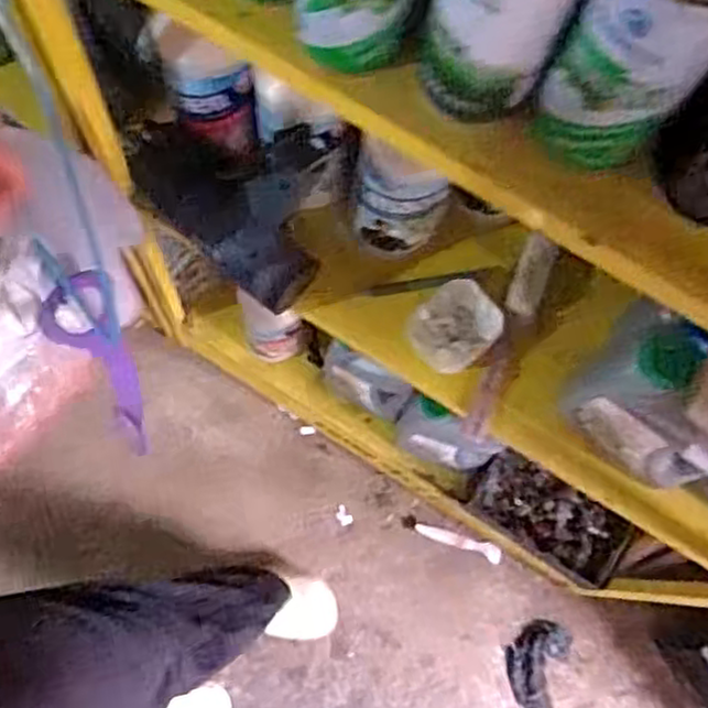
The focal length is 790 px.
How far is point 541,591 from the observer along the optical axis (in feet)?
4.327

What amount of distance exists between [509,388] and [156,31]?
1.556ft

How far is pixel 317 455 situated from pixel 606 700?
0.601 m

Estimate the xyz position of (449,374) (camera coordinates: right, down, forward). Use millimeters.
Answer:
(95, 22, 810)

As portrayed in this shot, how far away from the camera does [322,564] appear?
130.9 centimetres

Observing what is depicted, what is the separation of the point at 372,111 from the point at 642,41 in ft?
0.498

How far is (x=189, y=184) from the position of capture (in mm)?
788

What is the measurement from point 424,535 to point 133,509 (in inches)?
19.82

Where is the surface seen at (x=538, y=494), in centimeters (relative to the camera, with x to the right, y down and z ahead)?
(27.2, 21.1, 119.6)

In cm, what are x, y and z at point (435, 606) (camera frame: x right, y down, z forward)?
(13.2, 41.7, 130.5)

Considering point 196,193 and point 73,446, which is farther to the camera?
point 73,446

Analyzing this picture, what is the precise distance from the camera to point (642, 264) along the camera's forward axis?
439 mm

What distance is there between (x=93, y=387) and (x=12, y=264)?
718 millimetres

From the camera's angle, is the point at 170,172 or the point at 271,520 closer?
the point at 170,172

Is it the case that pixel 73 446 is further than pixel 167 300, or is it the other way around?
pixel 73 446

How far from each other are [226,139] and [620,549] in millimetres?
828

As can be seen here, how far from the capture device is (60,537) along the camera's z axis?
4.272ft

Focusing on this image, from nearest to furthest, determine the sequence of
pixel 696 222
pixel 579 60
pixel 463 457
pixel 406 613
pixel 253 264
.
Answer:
pixel 579 60 < pixel 696 222 < pixel 253 264 < pixel 463 457 < pixel 406 613

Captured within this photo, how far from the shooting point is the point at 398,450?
4.076ft

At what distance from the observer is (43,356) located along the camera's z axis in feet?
4.318

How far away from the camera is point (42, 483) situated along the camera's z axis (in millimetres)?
1356

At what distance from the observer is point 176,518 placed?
1354mm

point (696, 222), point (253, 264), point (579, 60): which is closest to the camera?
point (579, 60)
